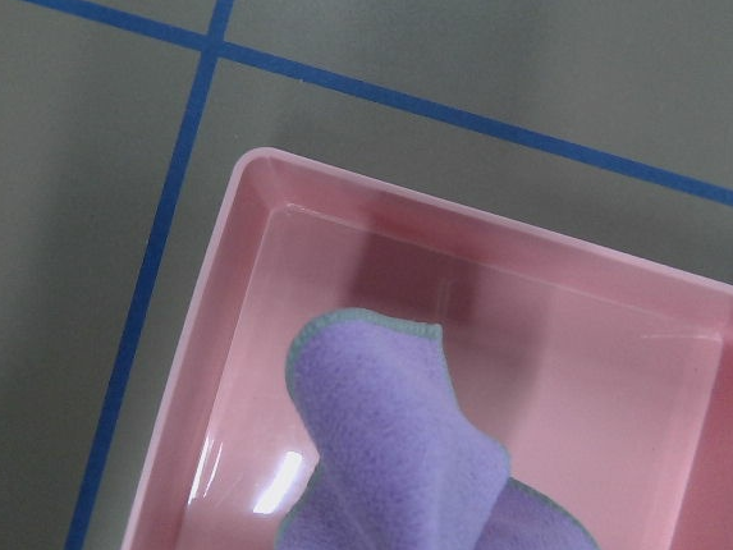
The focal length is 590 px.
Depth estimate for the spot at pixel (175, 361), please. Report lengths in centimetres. Around 25 cm.
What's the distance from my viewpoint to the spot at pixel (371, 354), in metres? It's roughly 0.18 m from the lens.
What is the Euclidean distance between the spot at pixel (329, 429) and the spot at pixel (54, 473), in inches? That's roughly 10 in.
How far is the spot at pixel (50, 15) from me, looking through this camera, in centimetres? Depth: 35 cm.
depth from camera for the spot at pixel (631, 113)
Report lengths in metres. Maybe 0.38 m.
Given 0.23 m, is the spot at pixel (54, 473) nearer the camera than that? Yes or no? No
